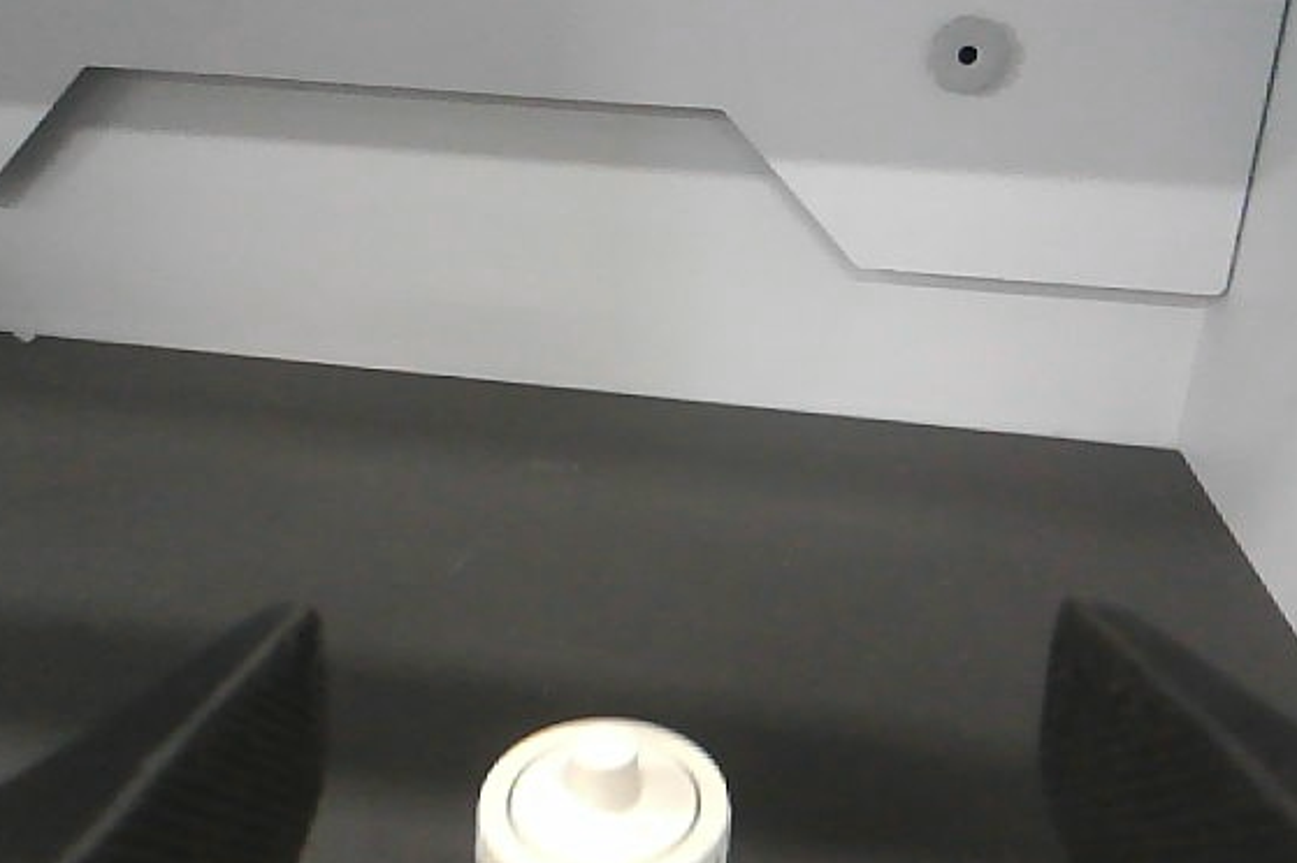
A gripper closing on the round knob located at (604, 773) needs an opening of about 0.9 inches.
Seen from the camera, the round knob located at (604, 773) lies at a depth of 14.2 inches.
